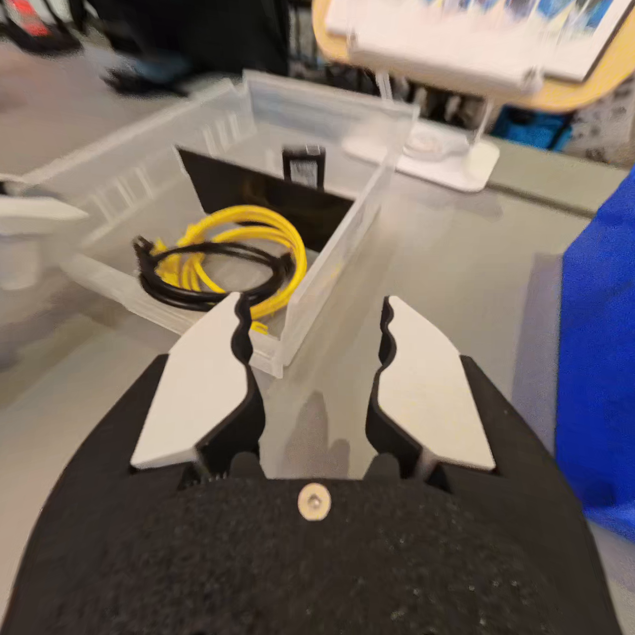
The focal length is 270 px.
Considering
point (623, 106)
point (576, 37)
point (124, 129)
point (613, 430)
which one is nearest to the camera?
point (613, 430)

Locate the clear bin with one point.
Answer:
(113,178)

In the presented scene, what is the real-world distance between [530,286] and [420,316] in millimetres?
252

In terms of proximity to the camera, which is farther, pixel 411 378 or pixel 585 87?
pixel 585 87

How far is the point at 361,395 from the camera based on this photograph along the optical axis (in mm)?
209

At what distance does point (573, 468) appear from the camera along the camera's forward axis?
0.547 feet

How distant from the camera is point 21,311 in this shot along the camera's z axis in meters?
0.240

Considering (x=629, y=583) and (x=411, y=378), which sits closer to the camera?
(x=411, y=378)

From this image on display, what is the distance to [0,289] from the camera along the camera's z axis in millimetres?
251

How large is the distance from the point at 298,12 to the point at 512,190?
4.849 meters

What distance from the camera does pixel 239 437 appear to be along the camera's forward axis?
0.223 ft

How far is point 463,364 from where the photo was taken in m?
0.085

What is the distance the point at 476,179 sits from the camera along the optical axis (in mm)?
387

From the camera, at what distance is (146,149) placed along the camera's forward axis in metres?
0.253

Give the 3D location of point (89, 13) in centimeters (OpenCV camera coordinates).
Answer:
(-166.1, -220.9, 193.7)

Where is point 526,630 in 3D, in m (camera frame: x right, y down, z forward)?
(0.029, 0.043, 0.037)

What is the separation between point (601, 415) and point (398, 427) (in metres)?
0.182

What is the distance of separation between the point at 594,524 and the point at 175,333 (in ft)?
1.073
